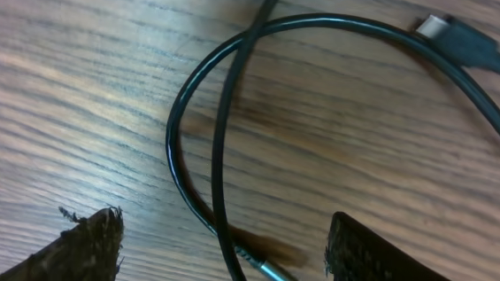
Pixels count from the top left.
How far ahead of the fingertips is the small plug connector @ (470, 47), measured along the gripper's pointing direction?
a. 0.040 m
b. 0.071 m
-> a.
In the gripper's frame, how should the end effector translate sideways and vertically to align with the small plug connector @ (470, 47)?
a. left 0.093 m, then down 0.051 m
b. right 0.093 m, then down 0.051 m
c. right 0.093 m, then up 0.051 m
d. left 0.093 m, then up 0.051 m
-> c.
